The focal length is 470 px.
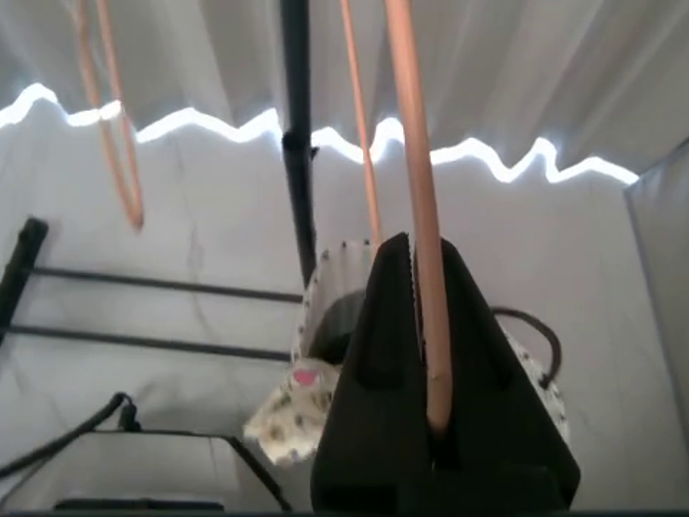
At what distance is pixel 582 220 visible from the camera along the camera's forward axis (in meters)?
1.248

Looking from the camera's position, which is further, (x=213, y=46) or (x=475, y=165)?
(x=475, y=165)

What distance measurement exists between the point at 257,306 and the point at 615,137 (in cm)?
100.8

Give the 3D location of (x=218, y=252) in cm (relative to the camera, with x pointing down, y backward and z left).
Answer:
(-1.7, -117.3, 31.1)

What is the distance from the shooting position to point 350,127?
48.94 inches

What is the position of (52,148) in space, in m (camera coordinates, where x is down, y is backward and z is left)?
(-0.285, -1.236, 0.755)

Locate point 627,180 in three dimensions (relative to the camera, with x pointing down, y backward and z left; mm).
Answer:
(-228, -1285, -822)

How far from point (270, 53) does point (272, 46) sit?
27mm

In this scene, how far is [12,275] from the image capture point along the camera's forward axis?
1096 millimetres

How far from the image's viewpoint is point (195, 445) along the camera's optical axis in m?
0.778

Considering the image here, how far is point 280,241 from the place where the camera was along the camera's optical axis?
1.190 metres

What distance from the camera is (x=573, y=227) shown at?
1.239 meters

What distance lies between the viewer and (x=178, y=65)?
113.4cm

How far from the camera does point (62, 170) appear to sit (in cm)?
122.1

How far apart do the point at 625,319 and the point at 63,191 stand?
1.475 m

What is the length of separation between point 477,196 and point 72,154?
3.515 ft

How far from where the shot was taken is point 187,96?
1239 mm

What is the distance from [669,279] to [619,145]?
0.375 metres

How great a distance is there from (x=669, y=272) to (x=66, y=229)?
1.531 meters
